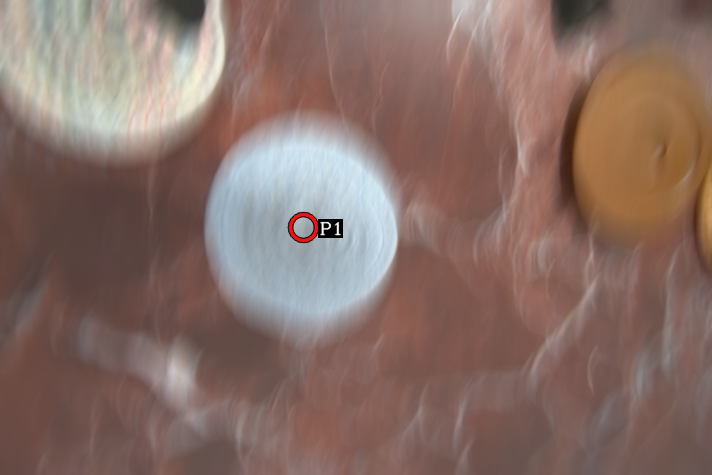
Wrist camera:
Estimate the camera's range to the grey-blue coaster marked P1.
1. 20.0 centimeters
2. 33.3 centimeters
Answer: 1.
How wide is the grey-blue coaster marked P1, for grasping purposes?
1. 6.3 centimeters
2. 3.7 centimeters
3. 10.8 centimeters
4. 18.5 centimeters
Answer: 3.
